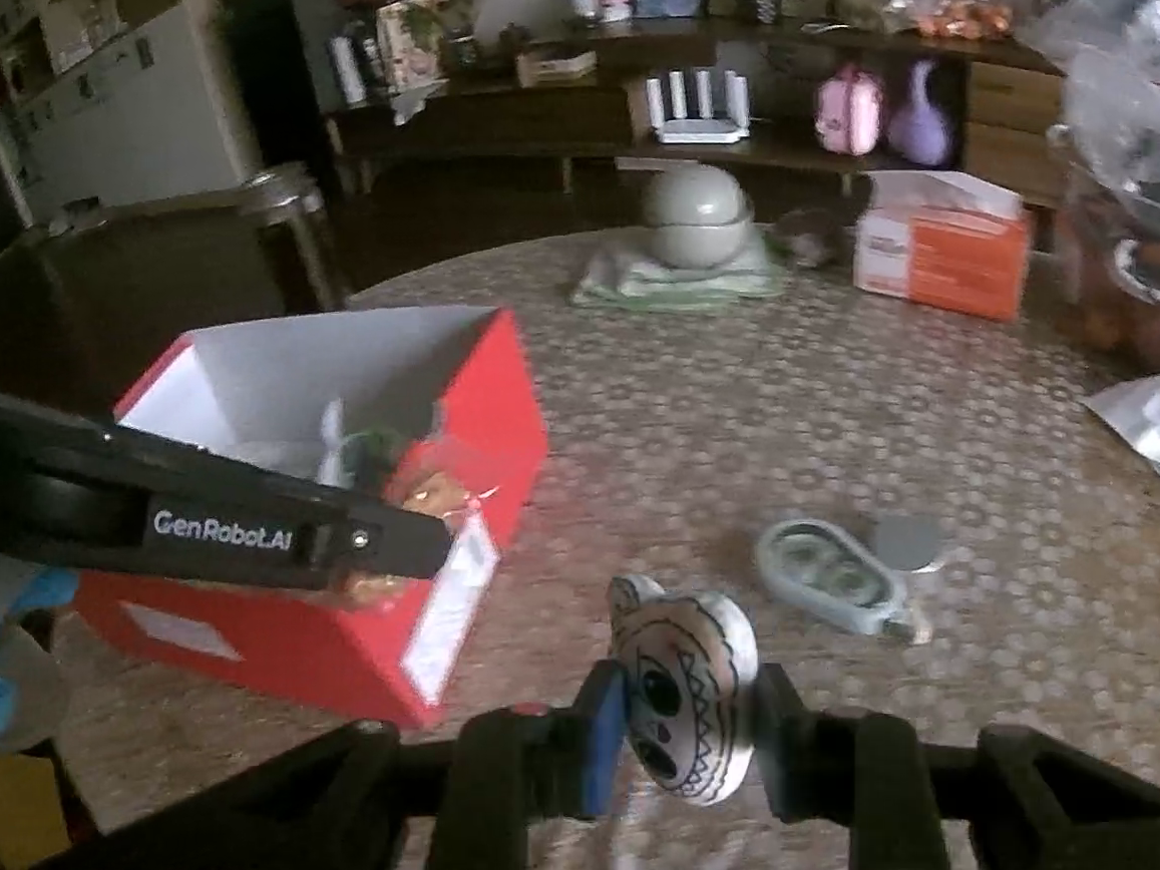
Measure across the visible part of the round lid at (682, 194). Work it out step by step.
Real span: about 8.0 cm
Endpoints: (643, 195), (742, 194)
Apparent span = sqrt((742 - 643)^2 + (195 - 194)^2) = 99 px
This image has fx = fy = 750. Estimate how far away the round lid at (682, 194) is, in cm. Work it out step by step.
Distance = focal length * real span / apparent span = 750 * 8.0 / 99 = 60.6 cm
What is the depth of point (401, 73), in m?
1.968
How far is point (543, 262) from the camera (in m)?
0.670
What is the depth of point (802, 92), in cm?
180.1
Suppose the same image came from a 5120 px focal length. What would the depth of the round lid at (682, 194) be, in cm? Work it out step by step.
Distance = focal length * real span / apparent span = 5120 * 8.0 / 99 = 413.7 cm
